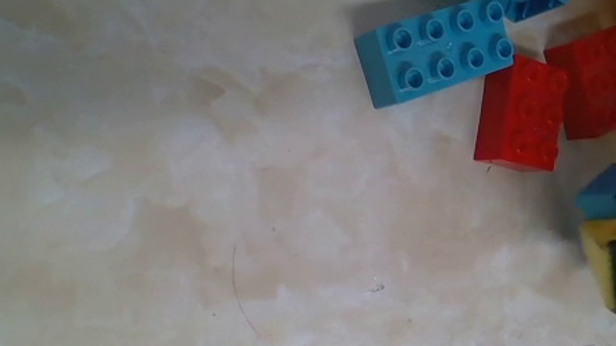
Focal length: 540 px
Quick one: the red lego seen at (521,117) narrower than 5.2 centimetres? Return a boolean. True
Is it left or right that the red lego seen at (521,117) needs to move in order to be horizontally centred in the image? Left.
